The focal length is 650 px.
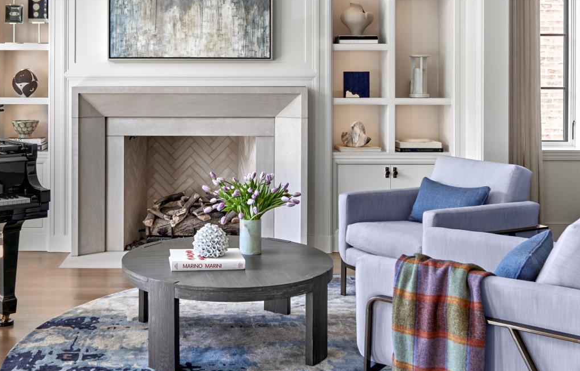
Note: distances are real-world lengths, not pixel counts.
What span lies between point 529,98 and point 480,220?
237 centimetres

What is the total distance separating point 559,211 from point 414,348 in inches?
158

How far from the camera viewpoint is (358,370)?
300cm

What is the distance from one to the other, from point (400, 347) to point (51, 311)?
7.03 feet

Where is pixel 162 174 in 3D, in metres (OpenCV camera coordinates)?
(-1.11, -0.09, 5.52)

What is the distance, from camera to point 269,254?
11.0 ft

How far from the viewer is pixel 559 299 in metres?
2.15

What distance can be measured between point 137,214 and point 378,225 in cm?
230

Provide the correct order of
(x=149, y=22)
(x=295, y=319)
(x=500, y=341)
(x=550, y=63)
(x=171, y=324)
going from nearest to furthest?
(x=500, y=341)
(x=171, y=324)
(x=295, y=319)
(x=149, y=22)
(x=550, y=63)

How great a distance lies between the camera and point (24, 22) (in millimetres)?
4899

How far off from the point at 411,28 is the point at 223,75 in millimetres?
1631

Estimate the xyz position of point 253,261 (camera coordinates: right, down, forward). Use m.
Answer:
(-0.19, 0.37, 3.20)

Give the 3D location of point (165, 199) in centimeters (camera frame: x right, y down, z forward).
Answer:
(-108, 12, 551)

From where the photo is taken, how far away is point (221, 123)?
5.05m

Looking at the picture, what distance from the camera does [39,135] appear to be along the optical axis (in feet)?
16.5

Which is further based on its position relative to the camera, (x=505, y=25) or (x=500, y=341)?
(x=505, y=25)

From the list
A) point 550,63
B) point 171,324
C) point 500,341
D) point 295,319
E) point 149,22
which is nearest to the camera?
point 500,341

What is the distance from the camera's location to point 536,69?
18.2 feet

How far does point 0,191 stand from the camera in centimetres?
329

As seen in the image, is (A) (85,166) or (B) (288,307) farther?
(A) (85,166)

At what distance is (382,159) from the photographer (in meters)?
5.25

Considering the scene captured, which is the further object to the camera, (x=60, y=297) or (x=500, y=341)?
(x=60, y=297)

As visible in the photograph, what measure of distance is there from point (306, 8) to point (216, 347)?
114 inches
